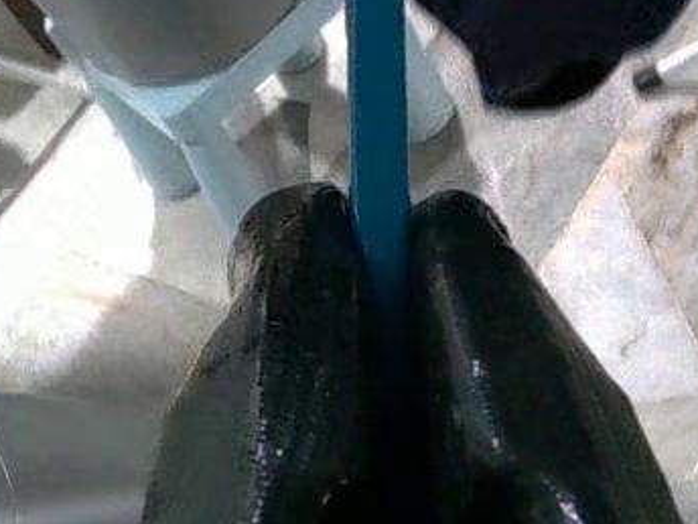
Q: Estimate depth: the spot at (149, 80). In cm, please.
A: 81.4 cm
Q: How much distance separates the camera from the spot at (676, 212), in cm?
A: 90.5 cm
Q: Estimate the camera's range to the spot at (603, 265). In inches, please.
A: 35.4 in
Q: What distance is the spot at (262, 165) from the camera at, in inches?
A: 44.0 in
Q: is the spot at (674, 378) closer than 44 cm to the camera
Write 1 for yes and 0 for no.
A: 0
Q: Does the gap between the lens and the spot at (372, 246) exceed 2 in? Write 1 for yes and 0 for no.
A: 1
